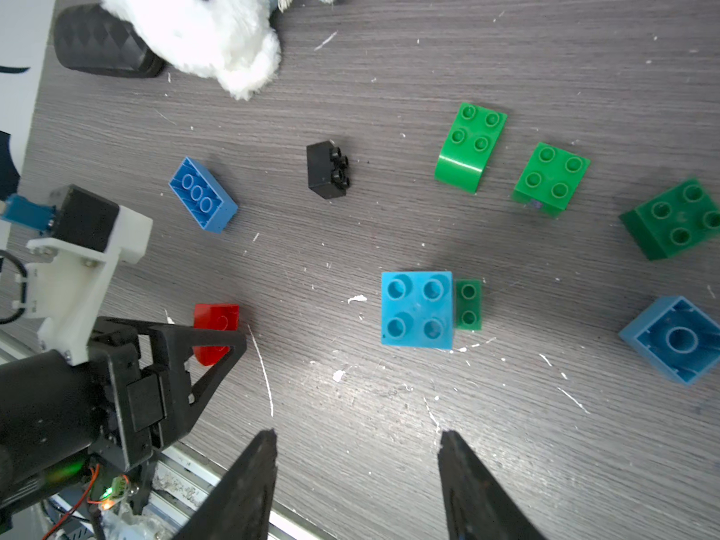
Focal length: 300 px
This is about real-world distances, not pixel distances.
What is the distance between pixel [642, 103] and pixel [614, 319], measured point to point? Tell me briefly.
They're about 5.0 inches apart.
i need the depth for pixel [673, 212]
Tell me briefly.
The camera is 6.6 inches from pixel [673, 212].
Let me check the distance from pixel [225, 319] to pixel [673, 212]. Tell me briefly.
I get 12.6 inches.
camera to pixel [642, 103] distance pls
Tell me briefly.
Pixel [642, 103] sits about 7.4 inches away.
